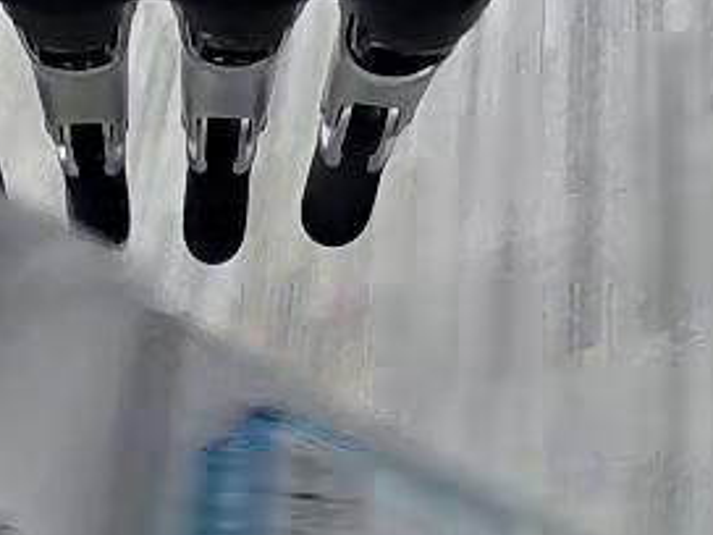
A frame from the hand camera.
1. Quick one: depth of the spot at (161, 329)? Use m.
0.151
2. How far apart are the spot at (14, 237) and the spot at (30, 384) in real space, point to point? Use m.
0.025
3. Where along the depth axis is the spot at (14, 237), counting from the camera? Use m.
0.131
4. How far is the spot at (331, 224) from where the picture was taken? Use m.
0.181
